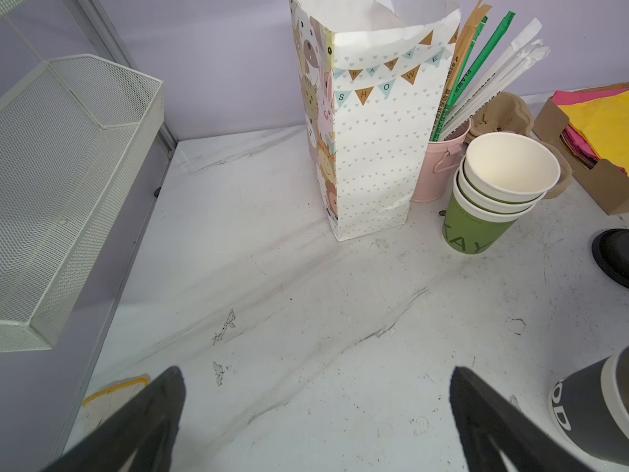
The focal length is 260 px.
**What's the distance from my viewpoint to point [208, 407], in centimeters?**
32.0 centimeters.

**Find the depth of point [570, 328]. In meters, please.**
0.314 meters.

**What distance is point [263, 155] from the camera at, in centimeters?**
55.5 centimeters.

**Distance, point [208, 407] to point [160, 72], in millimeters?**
571 millimeters.

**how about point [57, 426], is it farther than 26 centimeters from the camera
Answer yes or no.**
Yes.

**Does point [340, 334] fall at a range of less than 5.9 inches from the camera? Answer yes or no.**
No.

